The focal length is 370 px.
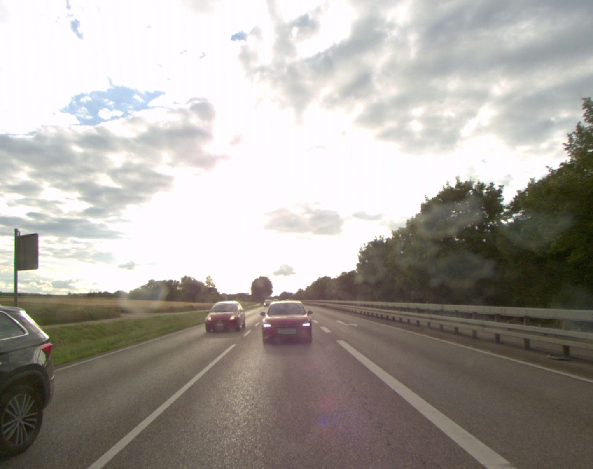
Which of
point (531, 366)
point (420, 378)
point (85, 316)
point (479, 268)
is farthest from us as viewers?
point (479, 268)

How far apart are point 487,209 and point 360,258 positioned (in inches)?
1352

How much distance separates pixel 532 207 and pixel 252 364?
1869 cm

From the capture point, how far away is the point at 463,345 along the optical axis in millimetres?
11083

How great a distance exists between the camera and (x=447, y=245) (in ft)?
128

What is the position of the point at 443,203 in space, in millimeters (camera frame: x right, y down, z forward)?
(15146, -2916, 40501)

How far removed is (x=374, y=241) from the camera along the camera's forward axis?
71317mm

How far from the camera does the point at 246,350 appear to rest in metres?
11.6

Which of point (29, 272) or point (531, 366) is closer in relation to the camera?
point (531, 366)

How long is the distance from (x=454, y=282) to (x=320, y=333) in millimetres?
31627

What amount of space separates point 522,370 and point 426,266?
3668 cm

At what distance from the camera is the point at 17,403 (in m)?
3.63

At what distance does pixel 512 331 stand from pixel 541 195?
1609 centimetres

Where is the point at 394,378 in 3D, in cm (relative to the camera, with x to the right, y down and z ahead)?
(196, 286, 714)

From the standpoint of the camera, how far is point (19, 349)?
391 cm

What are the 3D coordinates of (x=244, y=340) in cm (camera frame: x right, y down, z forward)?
(-211, 428, 1459)

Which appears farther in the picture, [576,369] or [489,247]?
[489,247]

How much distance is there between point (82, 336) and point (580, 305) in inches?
1138

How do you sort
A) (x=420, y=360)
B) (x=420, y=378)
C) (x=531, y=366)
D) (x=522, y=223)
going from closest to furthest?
1. (x=420, y=378)
2. (x=531, y=366)
3. (x=420, y=360)
4. (x=522, y=223)

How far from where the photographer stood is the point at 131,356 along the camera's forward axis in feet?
36.2

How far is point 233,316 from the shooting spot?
17.9 m

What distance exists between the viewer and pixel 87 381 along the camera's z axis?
760 centimetres

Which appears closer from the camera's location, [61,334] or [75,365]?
[75,365]
